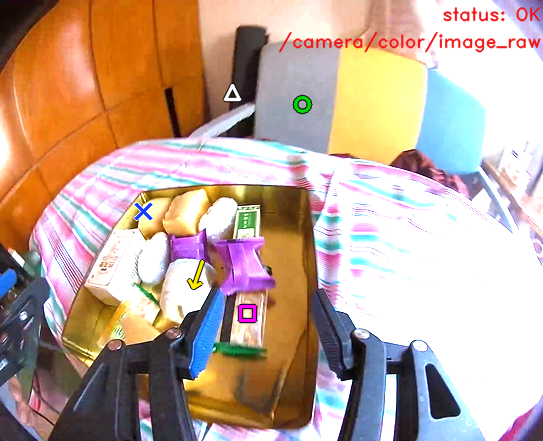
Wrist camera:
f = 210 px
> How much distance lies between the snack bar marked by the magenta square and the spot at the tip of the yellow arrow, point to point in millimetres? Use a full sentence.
The snack bar marked by the magenta square and the spot at the tip of the yellow arrow are 59 mm apart.
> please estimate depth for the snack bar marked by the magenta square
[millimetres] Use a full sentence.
Seen from the camera, the snack bar marked by the magenta square lies at a depth of 196 mm.
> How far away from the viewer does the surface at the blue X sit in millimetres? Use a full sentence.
The depth of the surface at the blue X is 290 mm.
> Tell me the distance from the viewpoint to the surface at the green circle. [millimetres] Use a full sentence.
The distance from the camera to the surface at the green circle is 780 mm.
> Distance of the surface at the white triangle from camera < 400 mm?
no
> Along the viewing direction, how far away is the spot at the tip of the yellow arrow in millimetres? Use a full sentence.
Along the camera's viewing axis, the spot at the tip of the yellow arrow is 193 mm out.
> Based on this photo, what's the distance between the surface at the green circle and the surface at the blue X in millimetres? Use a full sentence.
Measured in 3D, the distance from the surface at the green circle to the surface at the blue X is 812 mm.
